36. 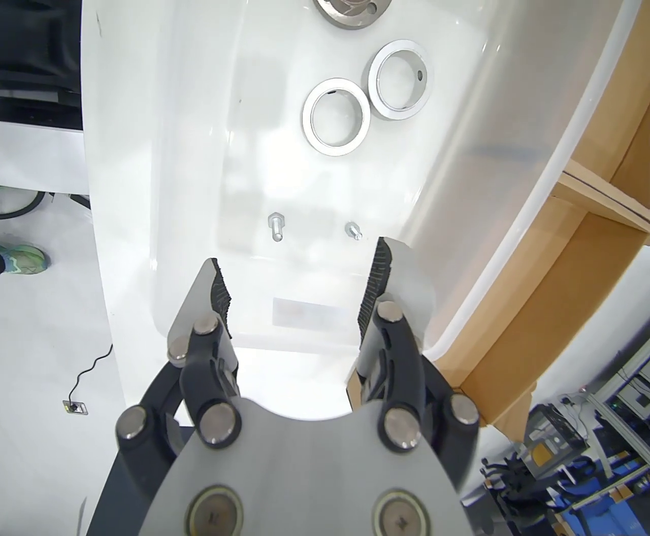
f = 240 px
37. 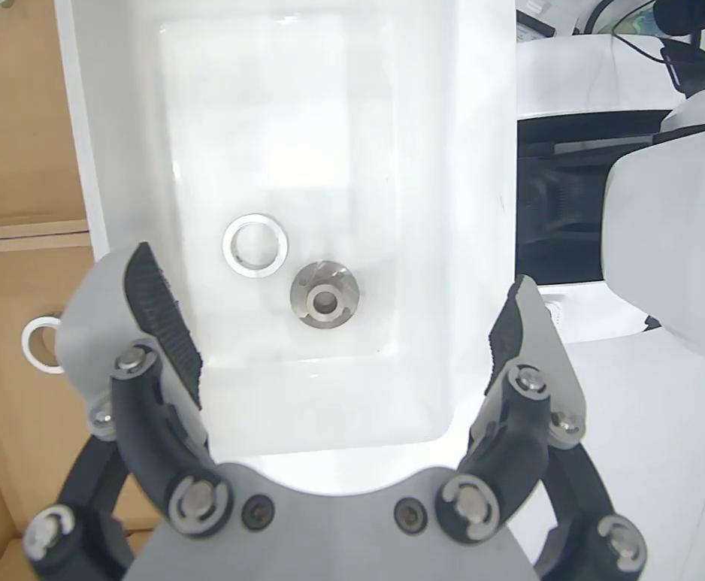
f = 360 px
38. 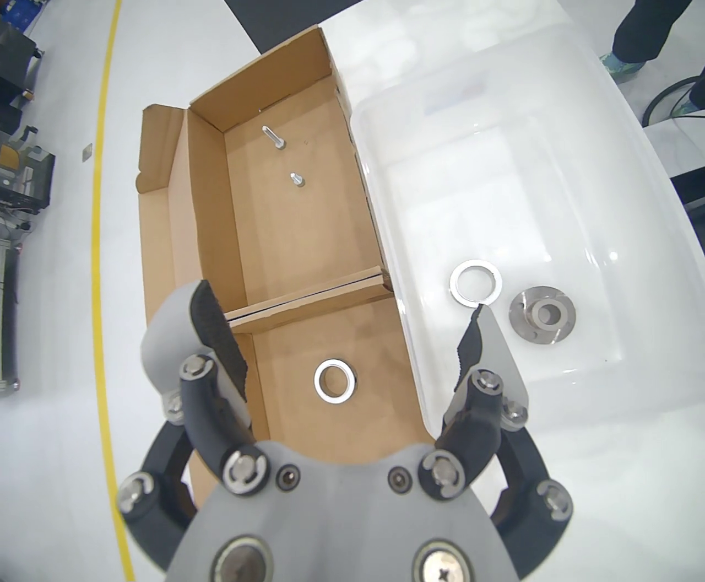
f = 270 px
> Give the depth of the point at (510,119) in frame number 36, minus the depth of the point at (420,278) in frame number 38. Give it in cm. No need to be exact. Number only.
-14
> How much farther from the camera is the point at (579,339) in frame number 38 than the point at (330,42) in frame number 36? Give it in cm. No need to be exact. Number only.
8
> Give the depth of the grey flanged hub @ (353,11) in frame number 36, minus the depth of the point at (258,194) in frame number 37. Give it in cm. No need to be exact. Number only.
-12
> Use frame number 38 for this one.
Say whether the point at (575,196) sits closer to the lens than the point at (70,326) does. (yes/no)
Yes.
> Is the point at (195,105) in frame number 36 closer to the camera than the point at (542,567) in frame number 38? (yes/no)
Yes.
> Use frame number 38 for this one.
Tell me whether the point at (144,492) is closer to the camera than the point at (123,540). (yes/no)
Yes.
